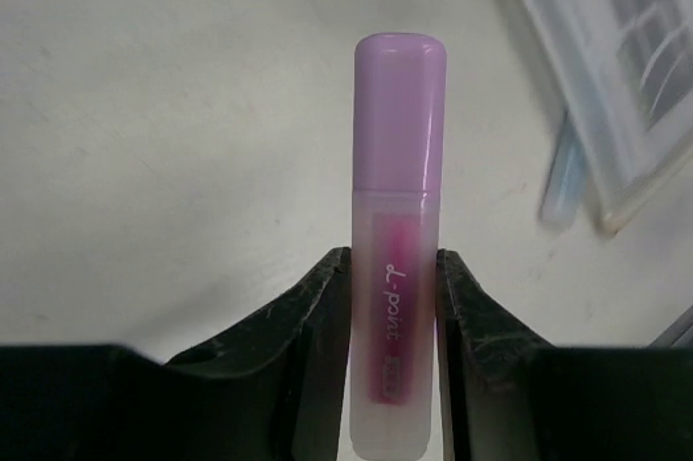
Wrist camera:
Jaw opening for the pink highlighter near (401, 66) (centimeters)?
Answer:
2.1 centimeters
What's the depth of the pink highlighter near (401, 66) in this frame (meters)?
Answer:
0.123 meters
